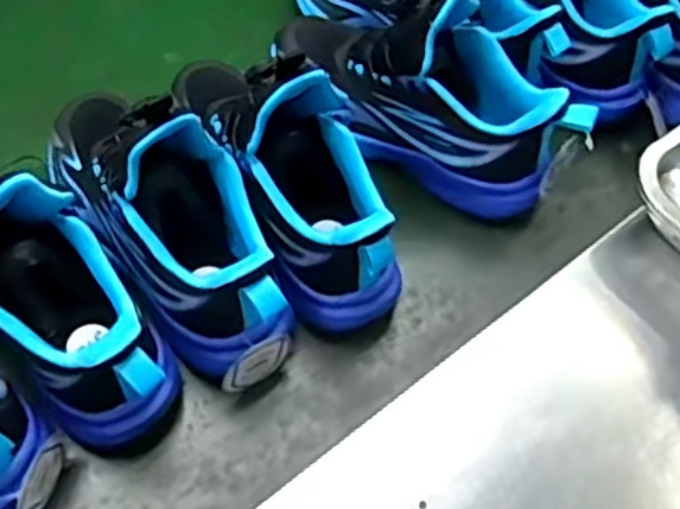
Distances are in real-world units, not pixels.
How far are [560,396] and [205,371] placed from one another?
8.58 inches

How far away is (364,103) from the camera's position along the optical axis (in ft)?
1.921

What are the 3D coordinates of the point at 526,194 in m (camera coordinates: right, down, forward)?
(0.131, -0.044, 0.582)

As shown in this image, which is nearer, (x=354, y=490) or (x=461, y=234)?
(x=354, y=490)

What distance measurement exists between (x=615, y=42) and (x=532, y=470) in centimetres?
32.0

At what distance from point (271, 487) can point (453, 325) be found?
6.37 inches

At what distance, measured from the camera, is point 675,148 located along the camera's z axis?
58.2cm

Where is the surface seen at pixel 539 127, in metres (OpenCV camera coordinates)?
(0.131, -0.084, 0.537)

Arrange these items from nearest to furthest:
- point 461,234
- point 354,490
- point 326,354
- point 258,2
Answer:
point 354,490 → point 326,354 → point 461,234 → point 258,2

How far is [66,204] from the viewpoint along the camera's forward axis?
0.446 metres

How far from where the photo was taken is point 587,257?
1.864 ft

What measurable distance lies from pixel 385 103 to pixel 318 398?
0.682ft

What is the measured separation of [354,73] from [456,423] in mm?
252

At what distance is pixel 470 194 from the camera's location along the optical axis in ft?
1.932

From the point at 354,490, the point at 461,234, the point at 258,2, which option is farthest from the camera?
the point at 258,2

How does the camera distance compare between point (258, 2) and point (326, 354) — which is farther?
point (258, 2)

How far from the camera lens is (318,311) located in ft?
1.719

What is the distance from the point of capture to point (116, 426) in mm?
472

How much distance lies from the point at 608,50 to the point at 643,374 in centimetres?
24.4

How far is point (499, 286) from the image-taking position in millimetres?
587

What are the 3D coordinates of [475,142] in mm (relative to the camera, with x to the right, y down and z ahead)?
(92, -77, 556)

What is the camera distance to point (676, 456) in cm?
50.3

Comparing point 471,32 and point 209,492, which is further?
point 471,32
